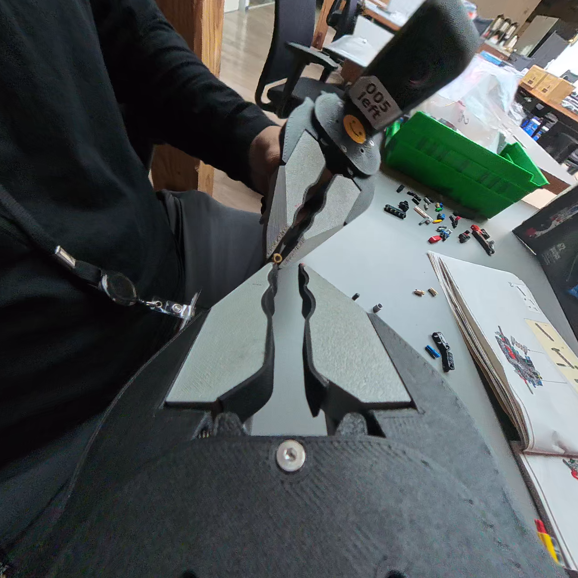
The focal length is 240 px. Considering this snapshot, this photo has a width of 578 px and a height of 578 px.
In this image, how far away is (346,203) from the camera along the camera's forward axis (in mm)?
187

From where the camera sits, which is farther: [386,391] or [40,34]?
[40,34]

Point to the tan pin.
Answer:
[277, 257]

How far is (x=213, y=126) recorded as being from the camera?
0.278 meters

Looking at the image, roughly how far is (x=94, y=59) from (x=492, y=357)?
468 mm

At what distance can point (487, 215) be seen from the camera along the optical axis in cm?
52.5

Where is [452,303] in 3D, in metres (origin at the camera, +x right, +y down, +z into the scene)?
(0.224, 0.020, 0.332)

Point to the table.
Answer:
[375,256]

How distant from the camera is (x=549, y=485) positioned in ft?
0.742

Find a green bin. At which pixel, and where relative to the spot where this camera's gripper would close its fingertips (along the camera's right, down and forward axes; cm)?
(453, 166), offset (32.3, -22.7, 32.2)

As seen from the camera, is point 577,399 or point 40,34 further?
point 577,399

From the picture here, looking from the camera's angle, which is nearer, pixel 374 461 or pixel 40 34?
pixel 374 461

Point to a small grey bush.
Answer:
[377,307]

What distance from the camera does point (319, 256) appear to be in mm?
300

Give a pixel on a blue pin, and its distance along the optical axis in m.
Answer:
(431,351), 0.270 m

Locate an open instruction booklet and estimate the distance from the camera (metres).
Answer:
(500, 328), 0.331 metres

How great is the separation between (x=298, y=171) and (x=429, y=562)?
179 millimetres

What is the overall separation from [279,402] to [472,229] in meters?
0.511

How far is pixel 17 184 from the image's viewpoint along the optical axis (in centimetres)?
14.6

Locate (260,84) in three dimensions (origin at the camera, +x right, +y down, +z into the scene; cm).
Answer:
(-14.1, -100.6, 119.1)

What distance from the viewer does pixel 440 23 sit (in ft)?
0.444

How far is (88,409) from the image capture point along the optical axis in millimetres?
215

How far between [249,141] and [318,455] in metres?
0.297
